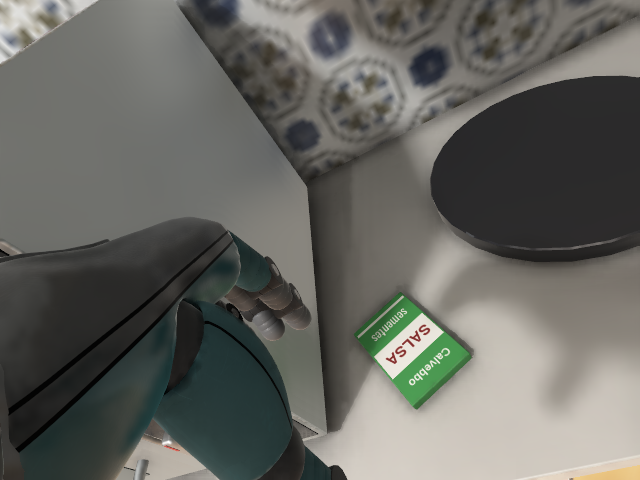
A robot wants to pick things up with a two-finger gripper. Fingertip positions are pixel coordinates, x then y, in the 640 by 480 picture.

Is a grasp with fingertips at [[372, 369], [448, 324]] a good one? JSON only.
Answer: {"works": true}

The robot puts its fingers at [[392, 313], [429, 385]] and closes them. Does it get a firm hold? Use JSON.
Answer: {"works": false, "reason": "too_narrow"}

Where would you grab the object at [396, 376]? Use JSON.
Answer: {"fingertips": [[375, 376], [441, 315]]}

